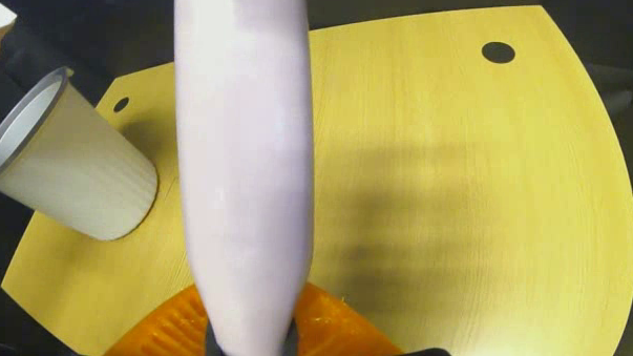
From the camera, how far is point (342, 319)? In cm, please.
around 11.1 centimeters
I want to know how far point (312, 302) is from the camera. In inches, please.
around 4.7 inches
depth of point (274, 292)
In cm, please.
around 9.5 centimeters
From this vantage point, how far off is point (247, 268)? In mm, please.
around 90 millimeters
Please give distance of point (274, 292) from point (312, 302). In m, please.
around 0.033 meters
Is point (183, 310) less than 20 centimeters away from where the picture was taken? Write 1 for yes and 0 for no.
1
